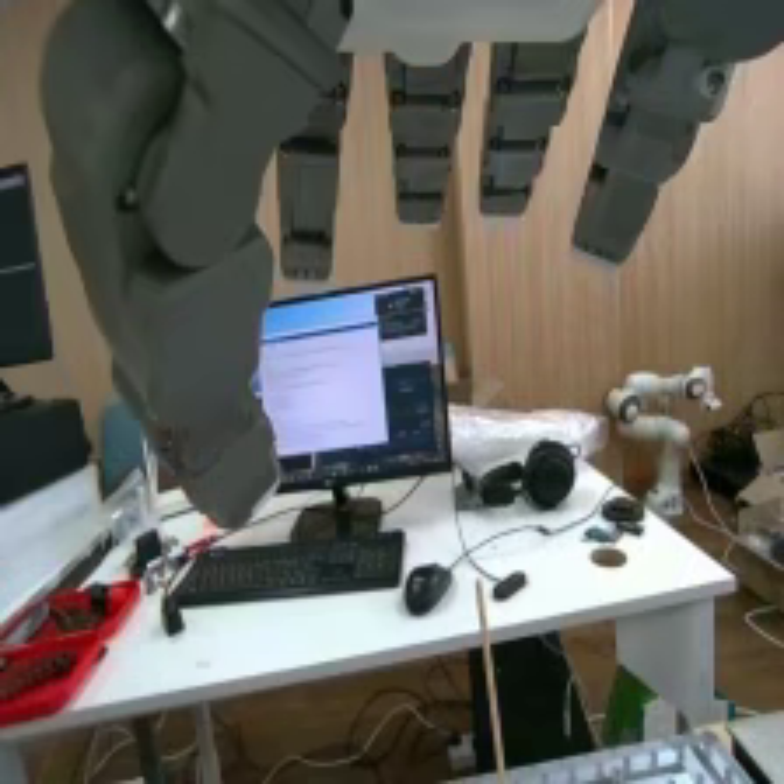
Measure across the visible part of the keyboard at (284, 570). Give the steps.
Real span ≈ 44.7 cm
Edges: (178, 581), (401, 559)
Span in the image = √((401 − 178)² + (581 − 559)²) = 224 px
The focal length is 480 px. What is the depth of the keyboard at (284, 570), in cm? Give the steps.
Distance = focal length × real span ÷ span in the image = 480 × 44.7 ÷ 224 = 95.8 cm
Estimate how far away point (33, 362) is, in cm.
105.8
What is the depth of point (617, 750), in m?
0.436
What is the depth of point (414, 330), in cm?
104.6
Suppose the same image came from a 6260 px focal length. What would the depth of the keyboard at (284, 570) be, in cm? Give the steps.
Distance = focal length × real span ÷ span in the image = 6260 × 44.7 ÷ 224 = 1249.2 cm
